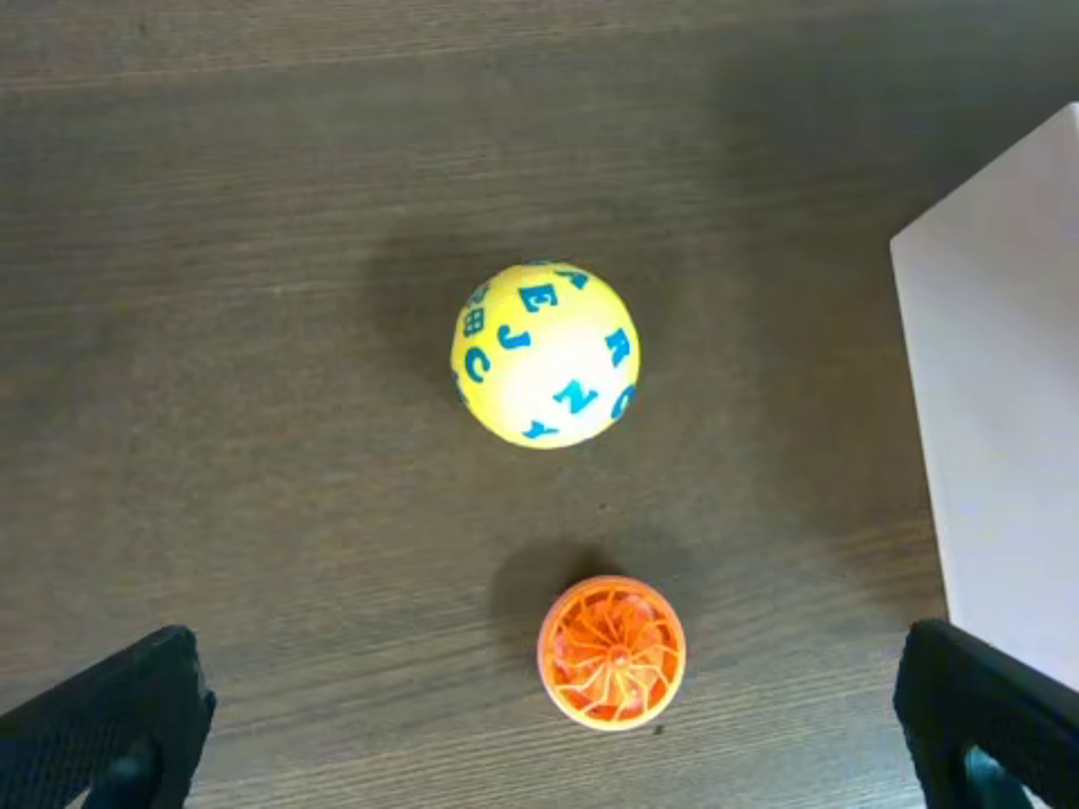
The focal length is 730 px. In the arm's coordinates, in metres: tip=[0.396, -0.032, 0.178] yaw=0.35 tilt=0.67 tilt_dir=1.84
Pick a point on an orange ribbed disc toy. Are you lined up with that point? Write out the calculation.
Orange ribbed disc toy: at (610, 641)
Going straight down, the gripper lands at: (525, 598)
Gap right in the image ~ 0.029 m
Gap up in the image ~ -0.013 m
Image right, in the arm's axes = (cos(yaw), sin(yaw)) = (cos(0.35), sin(0.35)) = (0.939, 0.343)
Image up, in the arm's axes = (-sin(yaw), cos(yaw)) = (-0.343, 0.939)
Move = gap right * image right + gap up * image up = 0.029 * (0.939, 0.343) + (-0.013) * (-0.343, 0.939) = (0.032, -0.002) m
Target = tip + move = (0.396, -0.032) + (0.032, -0.002) = (0.428, -0.034) m
Length of the move = sqrt(0.032**2 + (-0.002)**2) = 0.032 m
Lined up (within 0.02 m)? 0.032 >= 0.02, so no
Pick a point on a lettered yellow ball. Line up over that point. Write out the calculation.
Lettered yellow ball: at (545, 338)
Going straight down, the gripper lands at: (525, 598)
Gap right in the image ~ 0.004 m
Gap up in the image ~ 0.083 m
Image right, in the arm's axes = (cos(yaw), sin(yaw)) = (cos(0.35), sin(0.35)) = (0.939, 0.343)
Image up, in the arm's axes = (-sin(yaw), cos(yaw)) = (-0.343, 0.939)
Move = gap right * image right + gap up * image up = 0.004 * (0.939, 0.343) + 0.083 * (-0.343, 0.939) = (-0.025, 0.079) m
Target = tip + move = (0.396, -0.032) + (-0.025, 0.079) = (0.371, 0.047) m
Length of the move = sqrt((-0.025)**2 + 0.079**2) = 0.083 m
Lined up before the move (within 0.02 m)? 0.083 >= 0.02, so no
